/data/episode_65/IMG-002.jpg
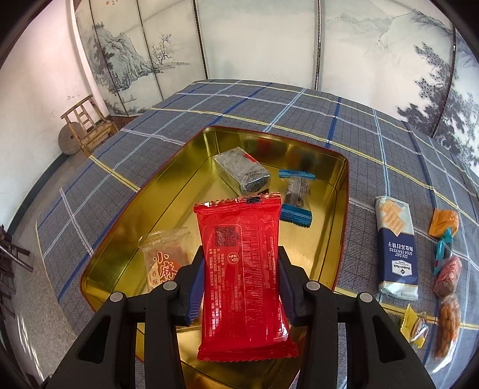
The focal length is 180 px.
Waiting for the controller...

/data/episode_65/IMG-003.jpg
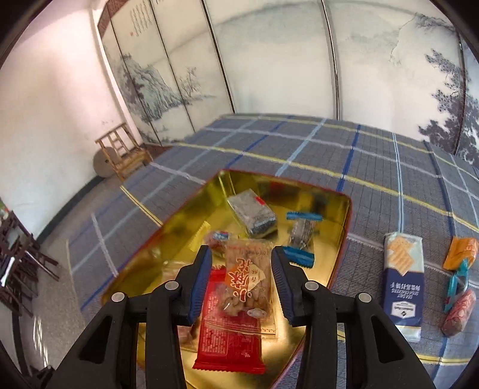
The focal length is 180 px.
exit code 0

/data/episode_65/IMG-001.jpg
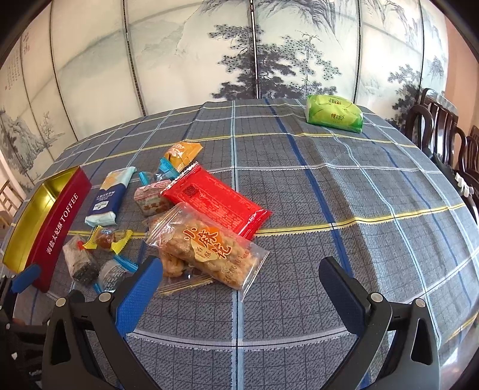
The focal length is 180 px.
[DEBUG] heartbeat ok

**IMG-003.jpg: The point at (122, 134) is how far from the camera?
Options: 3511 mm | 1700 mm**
1700 mm

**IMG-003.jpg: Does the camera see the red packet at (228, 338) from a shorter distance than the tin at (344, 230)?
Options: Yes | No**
Yes

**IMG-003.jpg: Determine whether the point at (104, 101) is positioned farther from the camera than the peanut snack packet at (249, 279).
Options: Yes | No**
Yes

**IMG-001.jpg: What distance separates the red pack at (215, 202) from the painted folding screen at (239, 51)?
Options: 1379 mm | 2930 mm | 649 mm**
649 mm

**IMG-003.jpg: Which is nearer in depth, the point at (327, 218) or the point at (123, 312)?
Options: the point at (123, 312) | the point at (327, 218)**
the point at (123, 312)

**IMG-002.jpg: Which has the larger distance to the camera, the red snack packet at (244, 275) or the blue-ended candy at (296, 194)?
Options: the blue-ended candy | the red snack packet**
the blue-ended candy

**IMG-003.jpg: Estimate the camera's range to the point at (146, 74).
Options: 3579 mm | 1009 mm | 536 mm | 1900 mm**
1009 mm

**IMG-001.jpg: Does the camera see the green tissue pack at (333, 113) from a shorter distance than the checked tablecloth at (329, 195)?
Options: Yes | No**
No

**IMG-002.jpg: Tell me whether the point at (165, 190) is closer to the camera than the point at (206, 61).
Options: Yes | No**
Yes

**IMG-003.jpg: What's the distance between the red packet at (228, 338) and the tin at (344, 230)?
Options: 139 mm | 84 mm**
139 mm

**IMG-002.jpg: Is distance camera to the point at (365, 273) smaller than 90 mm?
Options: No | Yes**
No

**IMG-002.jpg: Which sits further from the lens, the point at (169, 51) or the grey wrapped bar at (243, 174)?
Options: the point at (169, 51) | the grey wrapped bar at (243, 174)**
the point at (169, 51)

